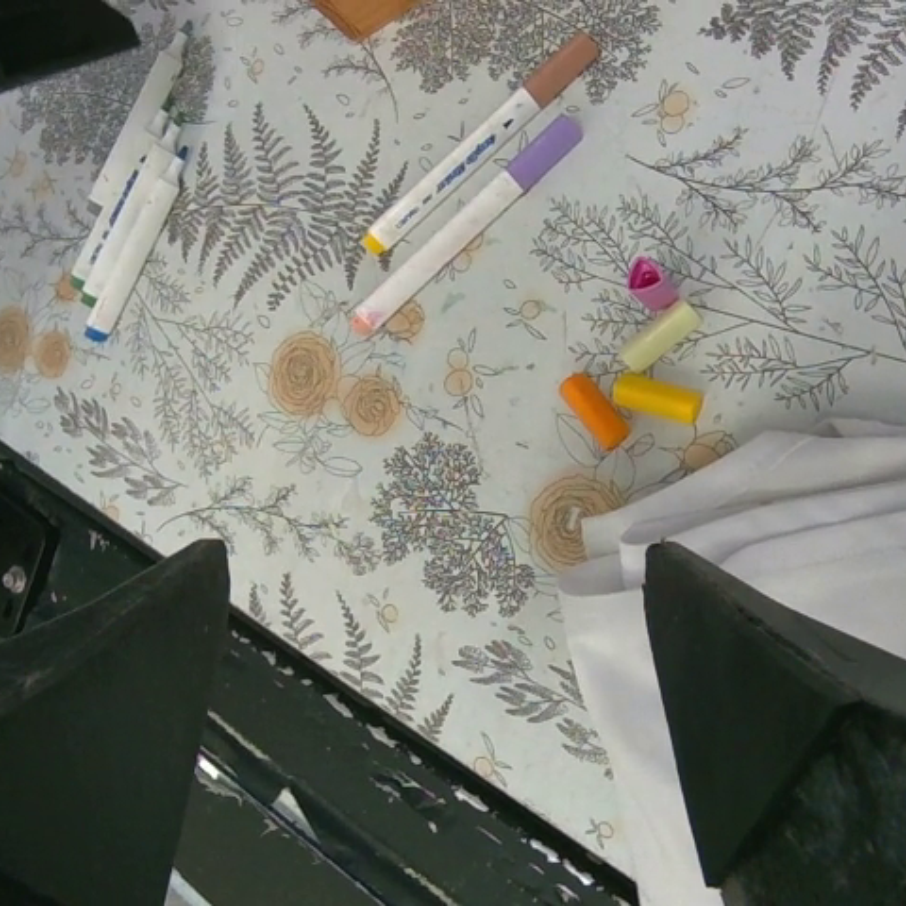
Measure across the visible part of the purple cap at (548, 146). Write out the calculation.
True span ≈ 3.1 cm
Edge pixels: (516, 178), (575, 122)
Apparent span = sqrt((575 - 516)^2 + (178 - 122)^2) = 81 px
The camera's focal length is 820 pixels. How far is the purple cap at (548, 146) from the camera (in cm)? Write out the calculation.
Distance = focal length * true span / apparent span = 820 * 3.1 / 81 = 31.4 cm
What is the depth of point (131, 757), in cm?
10.2
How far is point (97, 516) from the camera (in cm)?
43.9
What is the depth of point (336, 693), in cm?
36.2
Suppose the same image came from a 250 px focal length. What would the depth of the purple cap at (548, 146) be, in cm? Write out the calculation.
Distance = focal length * true span / apparent span = 250 * 3.1 / 81 = 9.6 cm
